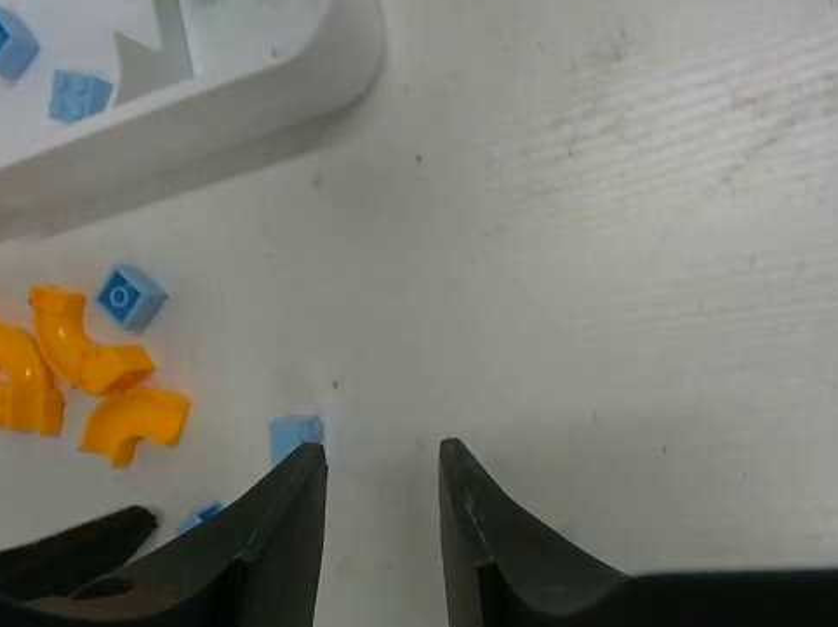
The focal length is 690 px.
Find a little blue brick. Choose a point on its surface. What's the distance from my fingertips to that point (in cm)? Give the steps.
Where the fingertips would meet: pixel (380, 455), depth ~ 14.9 cm
Little blue brick: pixel (284, 431), depth ~ 20.8 cm
Ahead = object depth - fingertip depth = 20.8 - 14.9 = 5.9 cm
Right of the fingertips ~ -3.1 cm
Down from the fingertips ~ 0.1 cm
Total distance = sqrt(ahead**2 + right**2 + down**2) = sqrt(5.9**2 + (-3.1)**2 + 0.1**2) = 6.7 cm
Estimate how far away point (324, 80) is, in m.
0.19
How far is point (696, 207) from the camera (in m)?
0.18
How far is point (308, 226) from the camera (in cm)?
21.6
